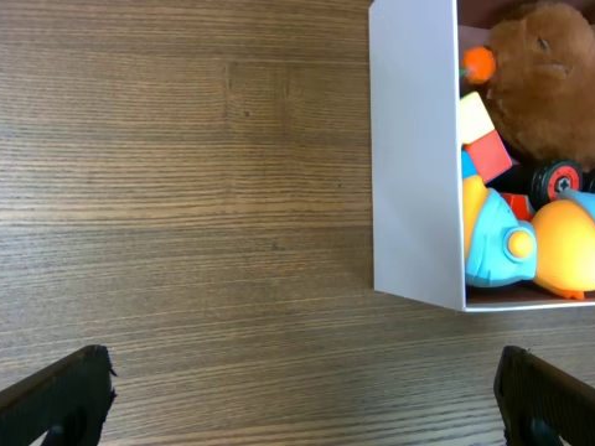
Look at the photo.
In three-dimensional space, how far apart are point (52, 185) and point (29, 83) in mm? Approx. 57 mm
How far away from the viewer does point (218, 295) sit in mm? Approx. 238 mm
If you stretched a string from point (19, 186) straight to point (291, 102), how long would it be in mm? Approx. 161 mm
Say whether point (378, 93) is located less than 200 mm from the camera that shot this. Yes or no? No
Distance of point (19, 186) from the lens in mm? Approx. 217 mm
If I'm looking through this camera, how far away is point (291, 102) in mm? Approx. 255 mm
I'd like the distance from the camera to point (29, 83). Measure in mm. Approx. 221 mm
